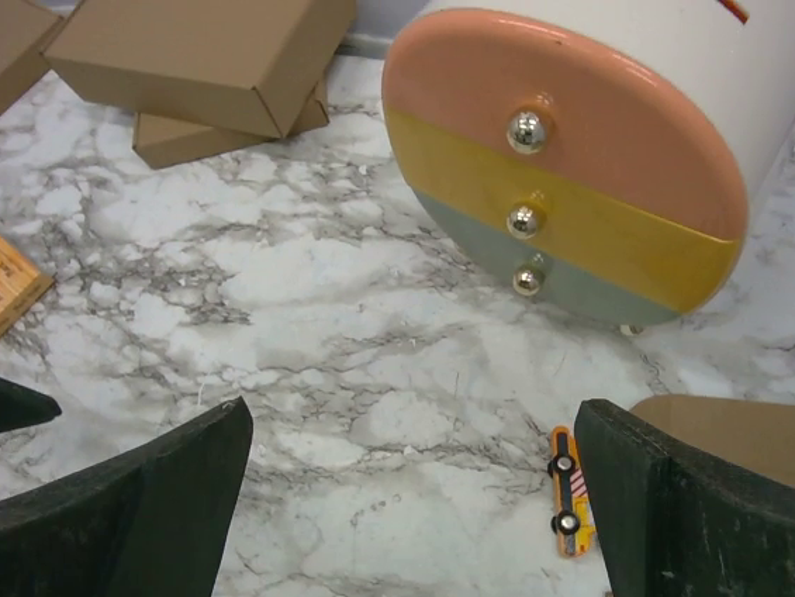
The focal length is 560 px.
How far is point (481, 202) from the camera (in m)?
0.363
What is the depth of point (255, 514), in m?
0.433
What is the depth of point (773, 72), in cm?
24.6
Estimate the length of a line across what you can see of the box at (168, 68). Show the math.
Actual size ≈ 27.5 cm
Edges: (54, 68), (324, 68)
Apparent size = 324 - 54 = 270 px
